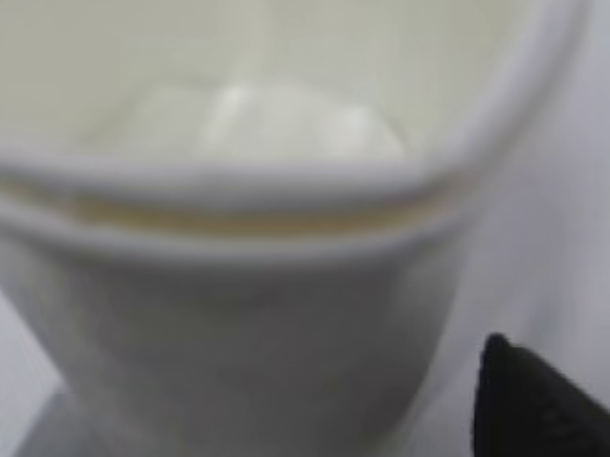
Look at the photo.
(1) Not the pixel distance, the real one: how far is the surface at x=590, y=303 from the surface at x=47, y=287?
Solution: 8.7 centimetres
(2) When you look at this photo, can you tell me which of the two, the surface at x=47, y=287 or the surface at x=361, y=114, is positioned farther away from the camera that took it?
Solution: the surface at x=361, y=114
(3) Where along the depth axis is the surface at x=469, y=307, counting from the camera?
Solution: 14.8 centimetres
